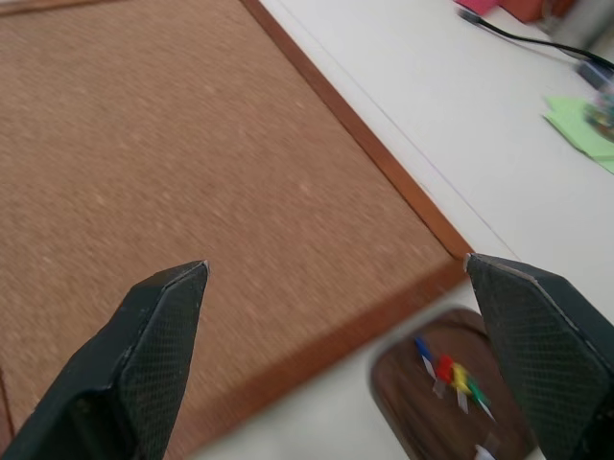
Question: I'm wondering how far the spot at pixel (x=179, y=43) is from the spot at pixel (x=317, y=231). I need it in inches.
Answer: 8.5 inches

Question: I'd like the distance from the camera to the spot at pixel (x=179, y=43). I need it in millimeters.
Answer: 328 millimeters

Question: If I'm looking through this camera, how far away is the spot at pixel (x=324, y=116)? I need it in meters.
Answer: 0.309 meters

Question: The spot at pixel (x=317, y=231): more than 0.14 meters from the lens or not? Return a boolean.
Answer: true

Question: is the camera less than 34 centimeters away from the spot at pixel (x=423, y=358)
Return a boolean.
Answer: true

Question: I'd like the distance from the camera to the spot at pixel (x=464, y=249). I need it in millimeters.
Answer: 260 millimeters

